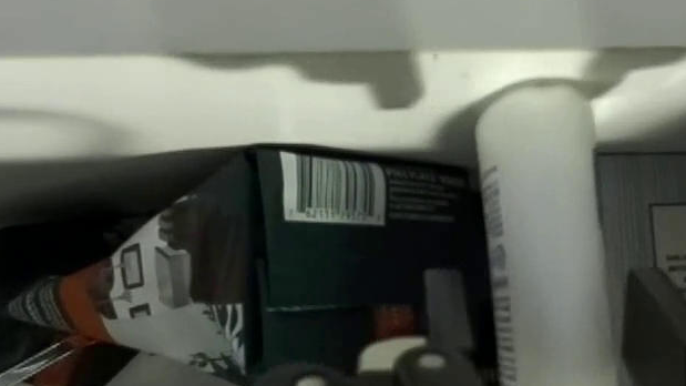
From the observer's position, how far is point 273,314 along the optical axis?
0.217 m

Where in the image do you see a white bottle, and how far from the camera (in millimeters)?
(545, 236), 196 millimeters

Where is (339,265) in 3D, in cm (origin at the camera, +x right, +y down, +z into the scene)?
(-0.1, 2.0, 22.9)

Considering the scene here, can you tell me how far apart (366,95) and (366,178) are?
6.3cm

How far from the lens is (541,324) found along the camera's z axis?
196mm

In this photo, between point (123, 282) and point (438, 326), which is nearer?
point (438, 326)

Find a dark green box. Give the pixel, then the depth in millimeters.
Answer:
[340,258], 229 millimeters

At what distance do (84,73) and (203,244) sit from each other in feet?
0.268

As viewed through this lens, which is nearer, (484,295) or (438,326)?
(438,326)

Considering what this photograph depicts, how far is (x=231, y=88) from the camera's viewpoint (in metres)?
0.167

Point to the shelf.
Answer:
(20, 87)

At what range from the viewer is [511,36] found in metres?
0.148

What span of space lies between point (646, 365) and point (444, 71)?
0.070m

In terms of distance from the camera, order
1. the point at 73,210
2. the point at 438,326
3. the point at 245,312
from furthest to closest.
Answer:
the point at 73,210 > the point at 245,312 > the point at 438,326

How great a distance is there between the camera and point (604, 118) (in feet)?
0.673

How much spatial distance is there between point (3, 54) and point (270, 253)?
93mm

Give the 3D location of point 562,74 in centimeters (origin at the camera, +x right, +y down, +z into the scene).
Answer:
(4.5, -2.4, 16.5)

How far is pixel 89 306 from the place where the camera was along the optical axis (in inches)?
9.61

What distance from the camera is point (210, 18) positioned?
144mm

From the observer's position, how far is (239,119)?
19.3cm
